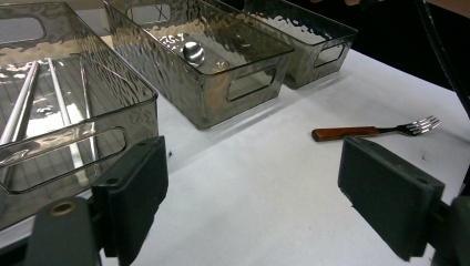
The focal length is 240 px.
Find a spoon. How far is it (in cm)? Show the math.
Location: (193, 50)
Endpoints: (185, 44), (202, 61)
Size in the image = sqrt((202 - 185)^2 + (61 - 44)^2) = 24 px
Physical size ≈ 3.9 cm
Depth = focal length * physical size / size in the image = 240 * 3.9 / 24 = 39.0 cm
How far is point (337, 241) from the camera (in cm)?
21.3
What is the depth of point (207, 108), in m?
0.27
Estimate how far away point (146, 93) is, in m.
0.22
